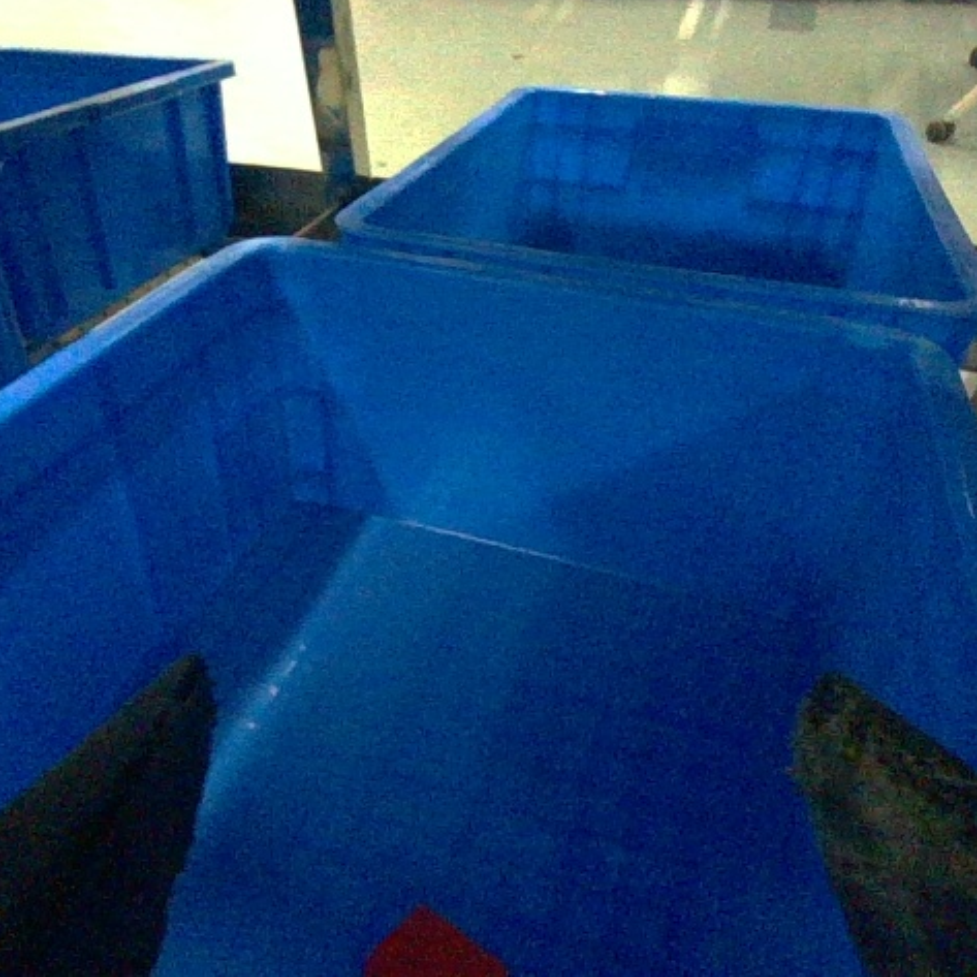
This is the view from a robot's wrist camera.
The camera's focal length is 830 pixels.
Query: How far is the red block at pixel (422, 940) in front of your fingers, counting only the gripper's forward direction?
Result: Approx. 10.1 centimetres
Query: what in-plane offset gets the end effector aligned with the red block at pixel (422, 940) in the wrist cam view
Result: Left: 1.3 centimetres and down: 21.6 centimetres
